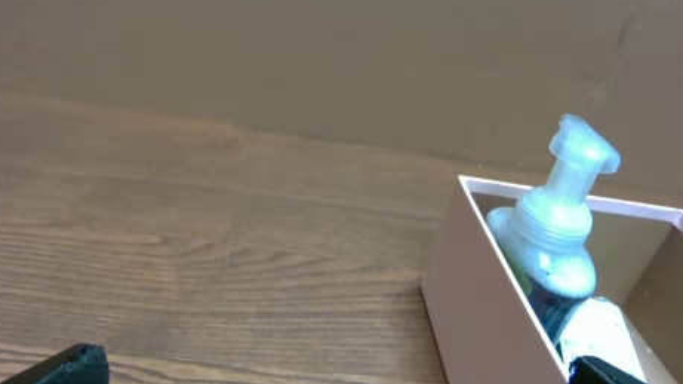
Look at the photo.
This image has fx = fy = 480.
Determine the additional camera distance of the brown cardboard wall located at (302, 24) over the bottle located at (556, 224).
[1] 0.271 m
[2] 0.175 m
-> 1
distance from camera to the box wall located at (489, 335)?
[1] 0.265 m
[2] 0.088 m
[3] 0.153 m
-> 1
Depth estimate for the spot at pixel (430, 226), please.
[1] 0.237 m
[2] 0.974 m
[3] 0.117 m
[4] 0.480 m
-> 4
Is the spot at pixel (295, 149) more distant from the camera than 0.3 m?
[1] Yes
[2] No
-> 1
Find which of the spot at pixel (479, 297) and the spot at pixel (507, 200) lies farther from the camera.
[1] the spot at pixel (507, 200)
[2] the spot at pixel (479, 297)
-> 1
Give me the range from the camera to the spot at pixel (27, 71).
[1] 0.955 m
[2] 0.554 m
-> 2
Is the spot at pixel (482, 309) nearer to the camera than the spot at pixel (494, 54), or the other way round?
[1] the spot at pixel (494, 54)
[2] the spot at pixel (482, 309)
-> 2
